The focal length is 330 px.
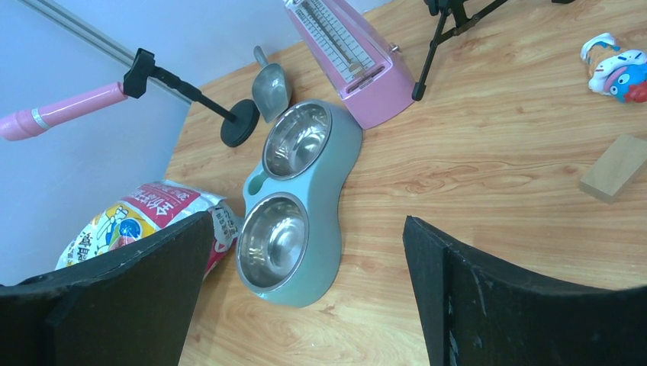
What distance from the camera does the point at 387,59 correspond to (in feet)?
1.322

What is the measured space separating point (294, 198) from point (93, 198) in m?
0.615

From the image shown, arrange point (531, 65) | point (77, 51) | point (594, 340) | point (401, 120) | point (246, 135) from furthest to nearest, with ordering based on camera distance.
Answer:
point (77, 51) → point (246, 135) → point (401, 120) → point (531, 65) → point (594, 340)

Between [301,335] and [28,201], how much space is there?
67.4cm

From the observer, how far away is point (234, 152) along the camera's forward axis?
0.676 m

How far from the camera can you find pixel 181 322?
0.116 metres

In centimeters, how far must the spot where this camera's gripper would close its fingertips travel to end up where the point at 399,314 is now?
24.8

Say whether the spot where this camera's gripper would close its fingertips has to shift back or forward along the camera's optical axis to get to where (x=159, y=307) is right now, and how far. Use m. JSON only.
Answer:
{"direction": "back", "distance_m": 0.049}

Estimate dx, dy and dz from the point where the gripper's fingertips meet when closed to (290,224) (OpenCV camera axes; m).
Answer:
(-0.037, 0.044, 0.322)

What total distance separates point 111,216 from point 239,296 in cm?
24.5

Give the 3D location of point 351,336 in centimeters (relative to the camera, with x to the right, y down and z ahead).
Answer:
(3.5, 17.6, 36.8)

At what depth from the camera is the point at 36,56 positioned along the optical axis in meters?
0.711

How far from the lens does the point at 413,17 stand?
1.657ft

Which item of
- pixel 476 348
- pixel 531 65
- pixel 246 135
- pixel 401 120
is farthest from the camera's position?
pixel 246 135

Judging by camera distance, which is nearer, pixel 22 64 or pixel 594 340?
pixel 594 340

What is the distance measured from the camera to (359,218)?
0.423 meters

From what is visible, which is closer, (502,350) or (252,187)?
(502,350)

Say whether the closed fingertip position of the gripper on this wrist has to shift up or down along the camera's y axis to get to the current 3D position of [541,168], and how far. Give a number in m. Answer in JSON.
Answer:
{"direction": "up", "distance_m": 0.031}

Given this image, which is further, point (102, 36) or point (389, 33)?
point (102, 36)

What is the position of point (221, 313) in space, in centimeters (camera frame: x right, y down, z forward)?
(-15.6, 20.9, 51.6)

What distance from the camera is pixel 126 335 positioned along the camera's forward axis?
84 millimetres

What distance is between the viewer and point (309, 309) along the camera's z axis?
0.417 meters

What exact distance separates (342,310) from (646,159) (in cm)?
31.4

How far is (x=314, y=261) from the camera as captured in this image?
393 millimetres

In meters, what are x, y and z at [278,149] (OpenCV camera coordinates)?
(-0.066, -0.050, 0.513)

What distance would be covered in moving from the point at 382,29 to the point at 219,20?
0.350 metres

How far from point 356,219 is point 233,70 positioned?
0.580 meters
